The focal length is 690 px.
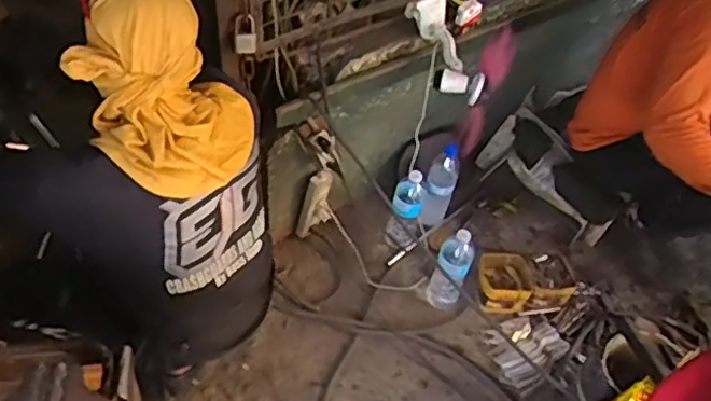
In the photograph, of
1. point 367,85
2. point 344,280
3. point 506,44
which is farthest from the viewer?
point 344,280

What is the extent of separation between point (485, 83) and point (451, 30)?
0.817 feet

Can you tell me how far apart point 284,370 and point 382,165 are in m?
0.59

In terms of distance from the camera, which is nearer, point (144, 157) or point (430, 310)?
point (144, 157)

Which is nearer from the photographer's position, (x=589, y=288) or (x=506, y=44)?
(x=506, y=44)

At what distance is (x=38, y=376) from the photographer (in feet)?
2.63

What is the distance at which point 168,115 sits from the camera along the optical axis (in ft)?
3.50

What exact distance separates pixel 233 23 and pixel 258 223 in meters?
0.38

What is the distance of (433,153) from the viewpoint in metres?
1.80

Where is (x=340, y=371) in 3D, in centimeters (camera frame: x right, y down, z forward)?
(-3.5, 40.6, 163.3)

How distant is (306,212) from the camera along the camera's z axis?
1.78 meters

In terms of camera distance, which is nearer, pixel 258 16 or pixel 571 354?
pixel 258 16

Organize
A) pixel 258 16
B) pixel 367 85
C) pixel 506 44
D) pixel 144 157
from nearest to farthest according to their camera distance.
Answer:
pixel 144 157 → pixel 258 16 → pixel 506 44 → pixel 367 85

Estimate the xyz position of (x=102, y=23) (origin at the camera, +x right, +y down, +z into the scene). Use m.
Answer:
(-0.369, -0.259, 1.002)

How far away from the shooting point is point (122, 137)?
3.415 ft

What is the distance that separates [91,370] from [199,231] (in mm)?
271

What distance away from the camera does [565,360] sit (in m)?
1.64

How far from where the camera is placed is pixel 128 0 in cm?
99.3

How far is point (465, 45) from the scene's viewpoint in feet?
5.31

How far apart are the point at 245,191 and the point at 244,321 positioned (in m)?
0.32

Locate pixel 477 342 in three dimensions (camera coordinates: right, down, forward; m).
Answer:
(0.301, 0.349, 1.692)

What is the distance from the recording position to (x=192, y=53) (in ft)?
3.53

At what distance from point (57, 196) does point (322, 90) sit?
23.88 inches
